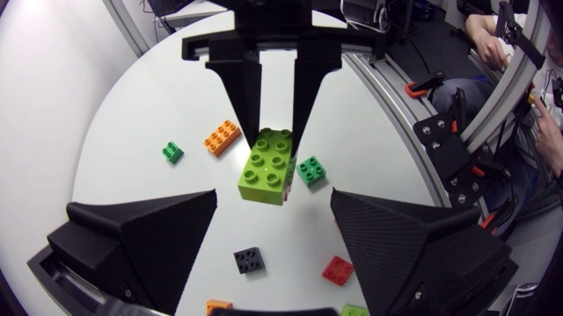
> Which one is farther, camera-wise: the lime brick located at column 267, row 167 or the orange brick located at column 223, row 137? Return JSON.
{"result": "orange brick"}
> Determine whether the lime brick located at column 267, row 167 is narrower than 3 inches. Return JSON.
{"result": true}
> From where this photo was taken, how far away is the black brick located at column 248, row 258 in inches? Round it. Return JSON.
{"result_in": 9}
